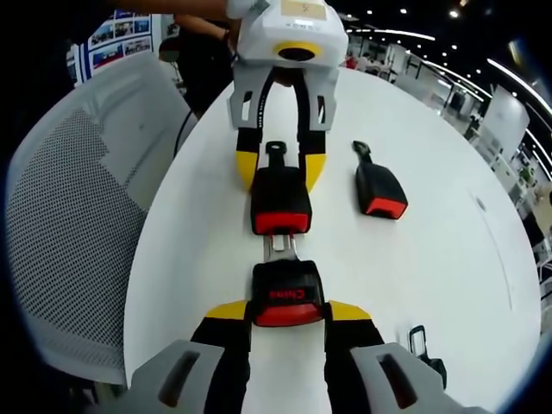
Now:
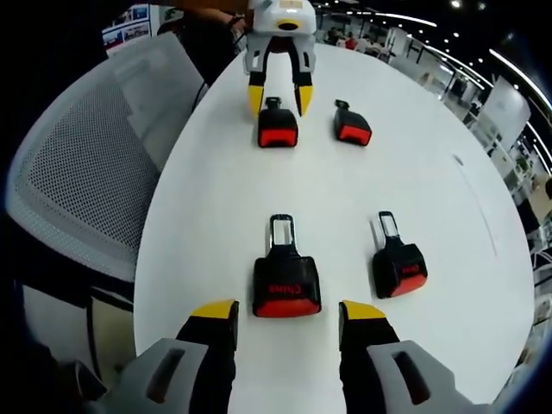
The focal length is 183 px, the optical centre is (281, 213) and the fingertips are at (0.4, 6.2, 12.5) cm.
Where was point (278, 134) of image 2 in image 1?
[281, 220]
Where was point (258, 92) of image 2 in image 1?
[250, 159]
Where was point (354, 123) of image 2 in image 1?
[386, 193]
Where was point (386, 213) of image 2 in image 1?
[419, 328]
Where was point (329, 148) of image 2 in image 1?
[351, 227]
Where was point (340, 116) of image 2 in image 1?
[365, 176]
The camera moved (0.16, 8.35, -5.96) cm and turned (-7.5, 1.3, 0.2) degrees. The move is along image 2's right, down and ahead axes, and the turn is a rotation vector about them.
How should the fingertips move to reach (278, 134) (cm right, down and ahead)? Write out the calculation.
Match in image 1: (281, 220)
Lens distortion: too large to triangulate
Depth by eye ≈ 21.0 cm
Right of the camera ≈ -0.5 cm
Down from the camera ≈ -9.7 cm
From the fingertips = (right, down, depth) − fingertips = (-0.5, -9.7, 21.0) − (0.4, 6.2, 12.5) = (-0.9, -15.9, 8.5) cm
Between the fingers? no
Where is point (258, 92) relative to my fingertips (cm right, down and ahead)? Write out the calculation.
Match in image 1: (250, 159)
Lens distortion: too large to triangulate
Depth by eye ≈ 20.9 cm
Right of the camera ≈ -3.2 cm
Down from the camera ≈ -16.5 cm
From the fingertips = (right, down, depth) − fingertips = (-3.2, -16.5, 20.9) − (0.4, 6.2, 12.5) = (-3.6, -22.7, 8.4) cm
Between the fingers? no
